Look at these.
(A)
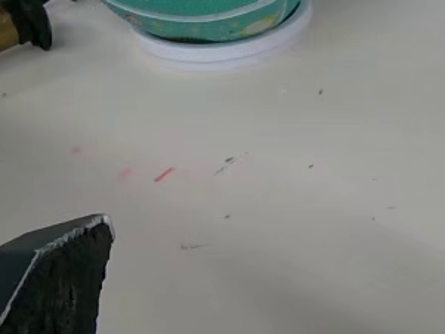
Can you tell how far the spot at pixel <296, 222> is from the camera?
22.6 cm.
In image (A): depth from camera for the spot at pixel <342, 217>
22.4 cm.
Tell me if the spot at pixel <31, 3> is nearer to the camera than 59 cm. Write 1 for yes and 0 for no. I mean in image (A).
1
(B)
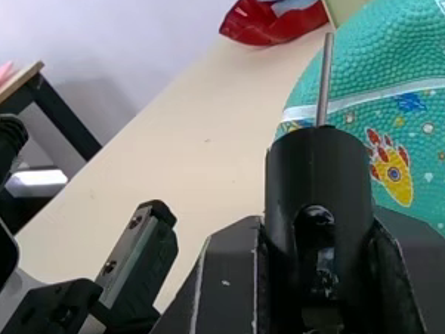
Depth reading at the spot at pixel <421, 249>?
7.8 cm.
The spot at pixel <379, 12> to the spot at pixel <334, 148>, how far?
15.6 cm.
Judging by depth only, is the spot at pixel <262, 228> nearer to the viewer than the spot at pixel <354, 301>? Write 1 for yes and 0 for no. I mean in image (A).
0
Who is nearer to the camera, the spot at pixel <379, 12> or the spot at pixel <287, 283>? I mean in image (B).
The spot at pixel <287, 283>.
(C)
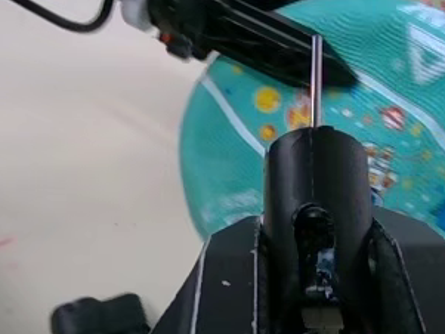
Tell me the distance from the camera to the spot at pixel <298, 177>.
9.0 cm.
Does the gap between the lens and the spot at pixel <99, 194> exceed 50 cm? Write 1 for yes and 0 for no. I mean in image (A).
0
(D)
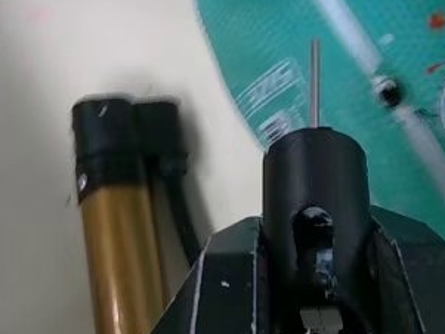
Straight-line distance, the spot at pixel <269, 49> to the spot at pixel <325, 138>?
8.2 cm.
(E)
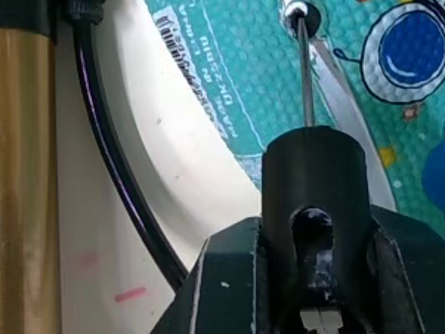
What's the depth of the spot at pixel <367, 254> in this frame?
8.7 cm.
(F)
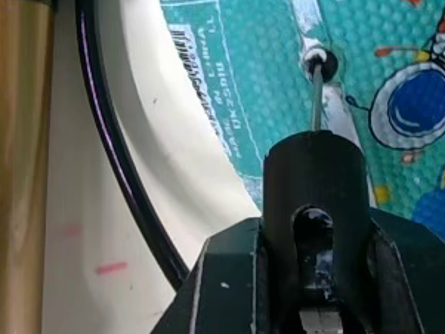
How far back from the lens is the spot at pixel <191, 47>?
13.0 cm.
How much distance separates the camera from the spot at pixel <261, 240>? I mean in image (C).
8.7 cm.
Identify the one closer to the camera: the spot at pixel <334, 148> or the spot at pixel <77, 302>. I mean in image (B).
The spot at pixel <334, 148>.
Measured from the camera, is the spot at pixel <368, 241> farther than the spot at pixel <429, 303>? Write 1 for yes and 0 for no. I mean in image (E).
1
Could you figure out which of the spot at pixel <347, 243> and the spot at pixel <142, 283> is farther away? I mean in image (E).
The spot at pixel <142, 283>.
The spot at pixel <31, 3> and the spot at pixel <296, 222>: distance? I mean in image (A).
24.5 cm.
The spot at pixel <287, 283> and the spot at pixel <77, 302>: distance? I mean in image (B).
10.4 cm.
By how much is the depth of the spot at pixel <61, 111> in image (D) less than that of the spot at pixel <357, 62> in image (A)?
4.8 cm.
